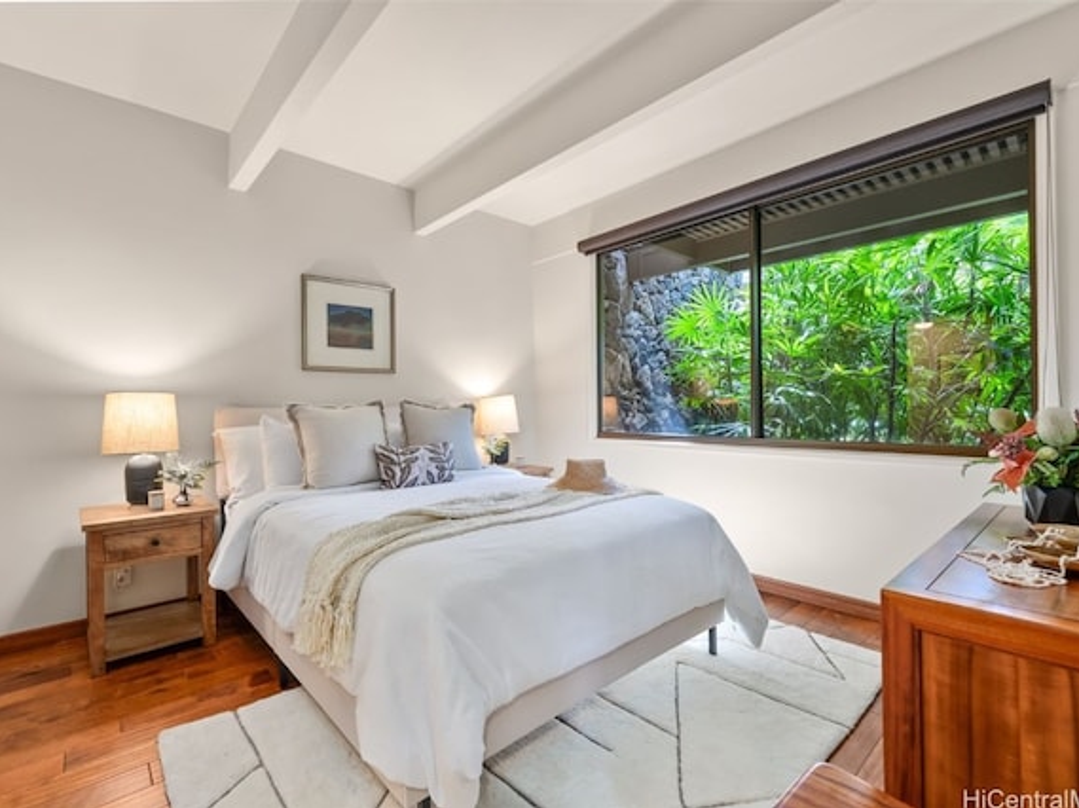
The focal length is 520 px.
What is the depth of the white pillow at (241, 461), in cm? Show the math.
Endpoints: (236, 426), (241, 497)
Real size ≈ 37.9 cm
Size in the image = √((241 − 236)² + (497 − 426)²) = 71 px
Depth = focal length × real size / size in the image = 520 × 37.9 / 71 = 277.6 cm
